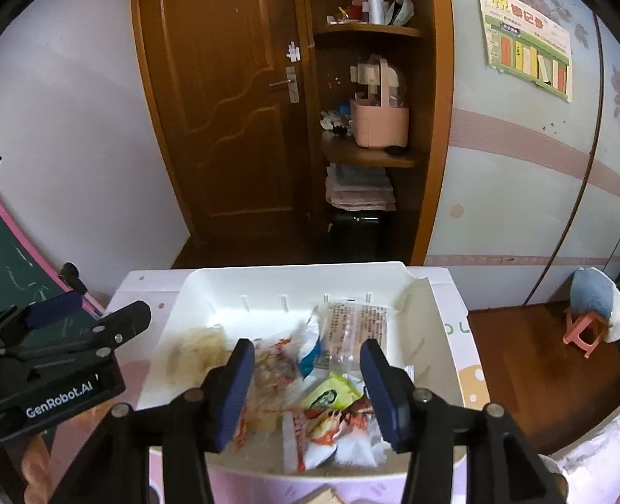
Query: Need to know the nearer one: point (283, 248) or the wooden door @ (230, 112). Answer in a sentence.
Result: The closer one is the wooden door @ (230, 112).
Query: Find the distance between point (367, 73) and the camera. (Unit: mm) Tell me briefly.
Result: Looks like 668 millimetres.
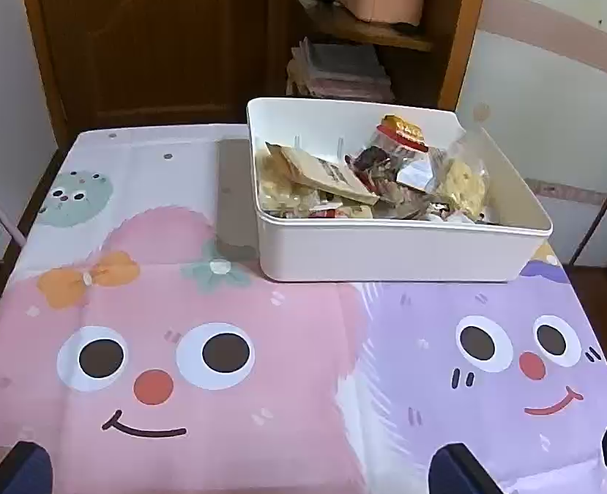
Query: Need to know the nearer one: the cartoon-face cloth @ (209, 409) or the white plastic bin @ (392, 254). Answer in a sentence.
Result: The closer one is the cartoon-face cloth.
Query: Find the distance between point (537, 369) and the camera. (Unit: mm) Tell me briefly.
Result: Looks like 407 millimetres.
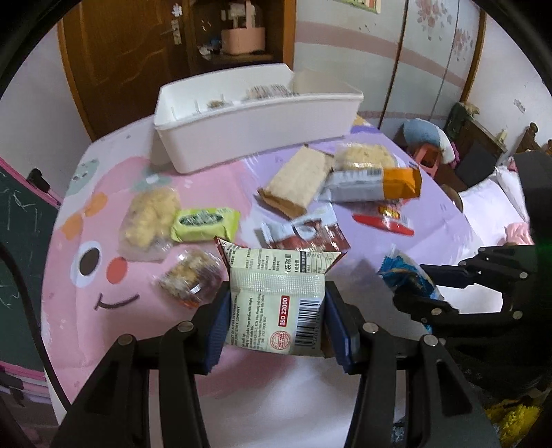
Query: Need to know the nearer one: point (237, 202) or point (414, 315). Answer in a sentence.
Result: The closer one is point (414, 315).
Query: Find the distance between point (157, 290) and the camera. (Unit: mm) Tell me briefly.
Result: Looks like 182 millimetres.
